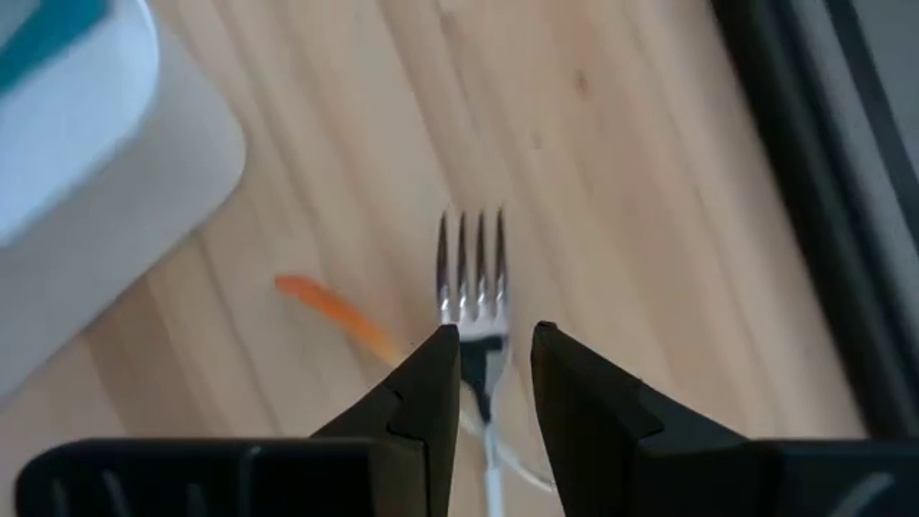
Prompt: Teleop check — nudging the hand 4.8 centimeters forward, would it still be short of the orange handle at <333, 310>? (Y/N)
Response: Y

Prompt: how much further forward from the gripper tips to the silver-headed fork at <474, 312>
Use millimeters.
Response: 61 millimeters

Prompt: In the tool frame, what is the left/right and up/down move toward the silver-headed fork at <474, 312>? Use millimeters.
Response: 4 millimeters left; 24 millimeters down

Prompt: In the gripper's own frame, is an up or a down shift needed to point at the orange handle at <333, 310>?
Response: down

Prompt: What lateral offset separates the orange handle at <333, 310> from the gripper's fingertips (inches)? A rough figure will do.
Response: 2 inches left

